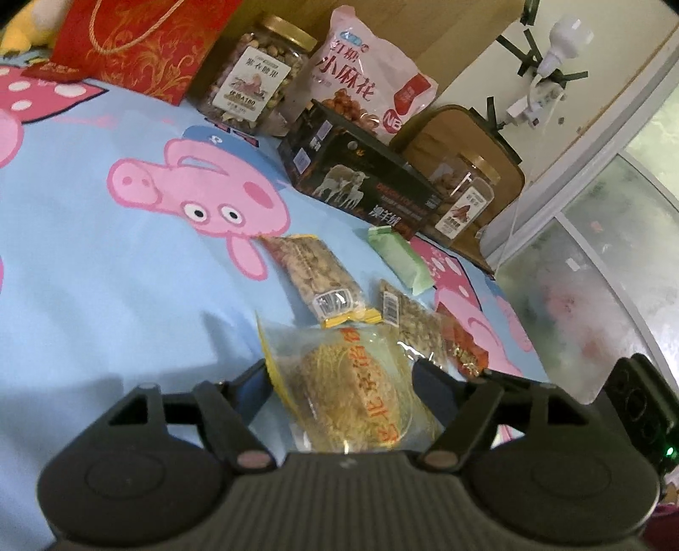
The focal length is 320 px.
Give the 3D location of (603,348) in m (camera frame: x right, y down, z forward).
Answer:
(0.562, 0.125, 0.519)

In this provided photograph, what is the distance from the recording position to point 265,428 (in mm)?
133

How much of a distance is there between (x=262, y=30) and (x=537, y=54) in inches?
21.64

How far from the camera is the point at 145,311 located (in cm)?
12.9

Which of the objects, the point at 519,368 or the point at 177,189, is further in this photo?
the point at 519,368

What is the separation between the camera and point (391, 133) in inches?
17.68

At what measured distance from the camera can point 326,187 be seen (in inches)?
12.87

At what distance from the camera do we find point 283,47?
0.29m

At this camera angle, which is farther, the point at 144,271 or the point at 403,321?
the point at 403,321

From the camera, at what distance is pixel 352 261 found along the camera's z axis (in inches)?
11.50

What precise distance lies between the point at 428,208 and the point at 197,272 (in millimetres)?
326

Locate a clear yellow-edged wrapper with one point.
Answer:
[352,389]

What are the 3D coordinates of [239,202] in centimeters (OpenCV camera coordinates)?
(-8.7, -7.1, 23.7)

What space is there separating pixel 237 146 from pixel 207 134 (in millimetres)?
37

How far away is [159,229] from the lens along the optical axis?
6.29 inches

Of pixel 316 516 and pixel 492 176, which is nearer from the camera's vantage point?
pixel 316 516

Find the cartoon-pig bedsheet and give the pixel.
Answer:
[106,263]

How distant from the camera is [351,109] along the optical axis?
1.314 feet

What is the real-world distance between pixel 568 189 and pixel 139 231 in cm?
87.2
